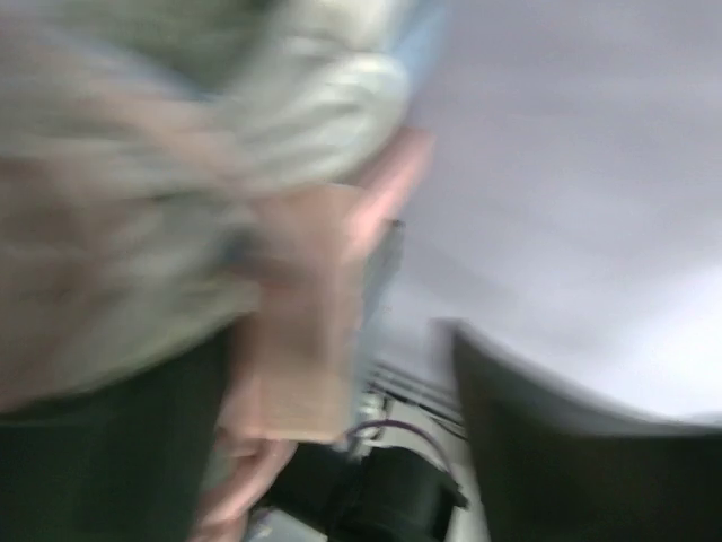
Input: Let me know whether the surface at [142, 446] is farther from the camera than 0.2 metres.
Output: no
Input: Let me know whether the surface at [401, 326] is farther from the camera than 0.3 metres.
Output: yes
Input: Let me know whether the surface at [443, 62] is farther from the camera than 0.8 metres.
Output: no
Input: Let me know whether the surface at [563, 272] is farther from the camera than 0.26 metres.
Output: yes
